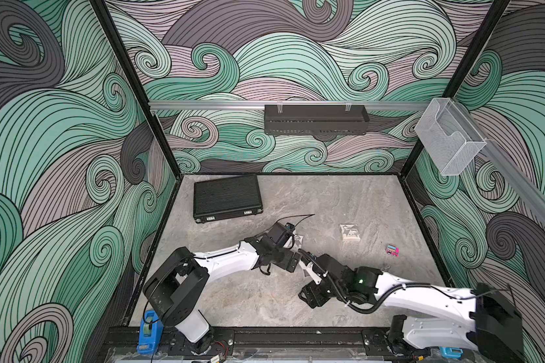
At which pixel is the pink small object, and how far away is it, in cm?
(390, 249), 93.0 cm
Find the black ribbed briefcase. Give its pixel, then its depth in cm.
(235, 196), 104.7 cm
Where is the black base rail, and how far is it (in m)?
(234, 342), 0.751 m
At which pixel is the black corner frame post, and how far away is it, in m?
(174, 164), 1.204 m
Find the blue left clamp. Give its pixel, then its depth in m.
(150, 333), 0.733 m
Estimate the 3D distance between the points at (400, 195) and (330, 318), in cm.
69.0
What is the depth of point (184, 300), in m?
0.438
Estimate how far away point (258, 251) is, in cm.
62.6
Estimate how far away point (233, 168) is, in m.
1.240
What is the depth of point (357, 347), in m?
0.741
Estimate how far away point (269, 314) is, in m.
0.805
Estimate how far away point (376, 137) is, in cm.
112.0
